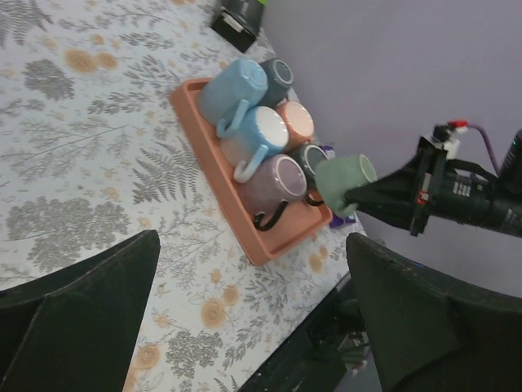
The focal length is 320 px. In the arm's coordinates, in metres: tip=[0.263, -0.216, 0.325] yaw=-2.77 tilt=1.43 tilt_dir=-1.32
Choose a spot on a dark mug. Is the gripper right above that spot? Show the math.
Dark mug: pixel (308, 154)
Spot straight below the gripper: (75, 316)
Offset right in the picture: about 0.282 m
Offset up in the picture: about 0.291 m
Picture right, in the arm's axes = (cos(yaw), sin(yaw)) = (cos(-2.77), sin(-2.77)) = (-0.932, -0.363)
Picture up, in the arm's axes = (-sin(yaw), cos(yaw)) = (0.363, -0.932)
Move = offset right * picture right + offset up * picture up = 0.282 * (-0.932, -0.363) + 0.291 * (0.363, -0.932) = (-0.157, -0.374) m
Goal = tip + move = (0.263, -0.216) + (-0.157, -0.374) = (0.106, -0.590) m
Length of the move = sqrt((-0.157)^2 + (-0.374)^2) = 0.406 m
Lined up (within 0.02 m)? 0.406 >= 0.02, so no
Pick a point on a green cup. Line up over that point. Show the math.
Green cup: pixel (339, 175)
Spot straight below the gripper: (75, 316)
Offset right in the picture: about 0.232 m
Offset up in the picture: about 0.181 m
Picture right, in the arm's axes = (cos(yaw), sin(yaw)) = (cos(-2.77), sin(-2.77)) = (-0.932, -0.363)
Picture up, in the arm's axes = (-sin(yaw), cos(yaw)) = (0.363, -0.932)
Move = offset right * picture right + offset up * picture up = 0.232 * (-0.932, -0.363) + 0.181 * (0.363, -0.932) = (-0.151, -0.253) m
Goal = tip + move = (0.263, -0.216) + (-0.151, -0.253) = (0.112, -0.469) m
Length of the move = sqrt((-0.151)^2 + (-0.253)^2) = 0.295 m
Lined up to begin with (within 0.02 m)? 0.295 >= 0.02, so no
